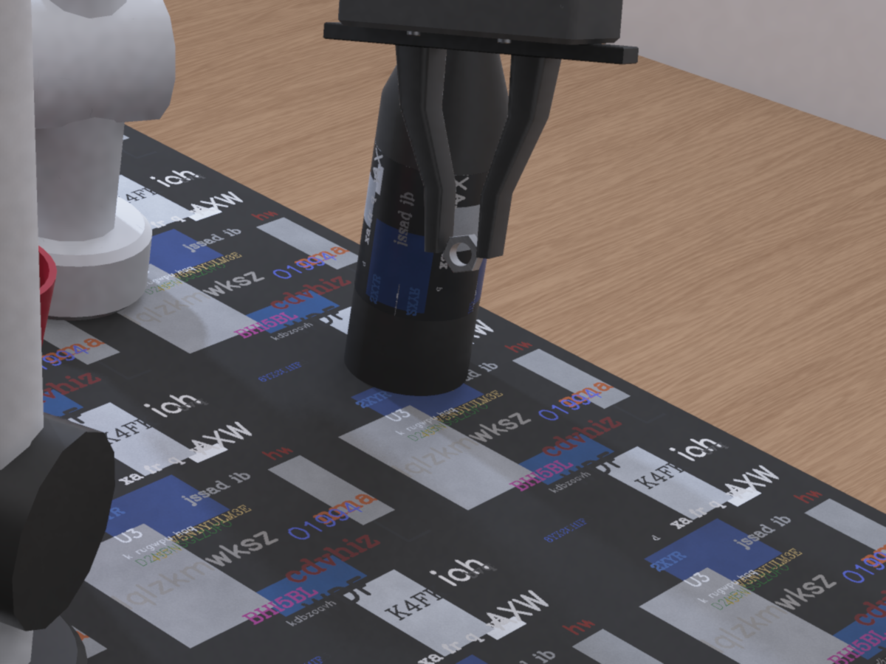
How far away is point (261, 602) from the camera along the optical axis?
1.162m

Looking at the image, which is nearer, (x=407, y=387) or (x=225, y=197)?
(x=407, y=387)

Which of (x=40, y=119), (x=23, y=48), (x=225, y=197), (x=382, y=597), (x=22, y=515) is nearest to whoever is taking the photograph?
(x=23, y=48)

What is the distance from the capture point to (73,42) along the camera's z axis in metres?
1.296

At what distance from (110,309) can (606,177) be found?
2572 millimetres

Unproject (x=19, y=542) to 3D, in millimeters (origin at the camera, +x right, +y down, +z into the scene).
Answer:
(-144, 72, 968)

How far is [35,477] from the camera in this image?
973 millimetres

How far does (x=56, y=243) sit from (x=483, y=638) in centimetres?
31.9

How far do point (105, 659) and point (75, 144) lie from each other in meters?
0.307

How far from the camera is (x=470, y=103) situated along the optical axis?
1272mm

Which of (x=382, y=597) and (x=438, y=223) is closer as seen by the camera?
(x=438, y=223)

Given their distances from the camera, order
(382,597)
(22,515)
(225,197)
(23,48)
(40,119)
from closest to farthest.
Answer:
1. (23,48)
2. (22,515)
3. (382,597)
4. (40,119)
5. (225,197)

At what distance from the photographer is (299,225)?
148.1 cm

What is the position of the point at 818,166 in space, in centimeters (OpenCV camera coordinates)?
(53.3, -23.5, 403.1)

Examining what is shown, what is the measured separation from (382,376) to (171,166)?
24.9 centimetres

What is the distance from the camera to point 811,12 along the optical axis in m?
4.145

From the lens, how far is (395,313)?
4.319 feet

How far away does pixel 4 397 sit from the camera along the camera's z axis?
0.958 meters

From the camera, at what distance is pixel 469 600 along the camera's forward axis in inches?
46.65

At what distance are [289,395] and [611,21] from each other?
1.196 feet

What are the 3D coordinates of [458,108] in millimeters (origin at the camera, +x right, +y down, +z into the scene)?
(7, -100, 1271)

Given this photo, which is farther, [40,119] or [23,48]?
[40,119]

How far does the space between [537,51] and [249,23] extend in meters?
3.243
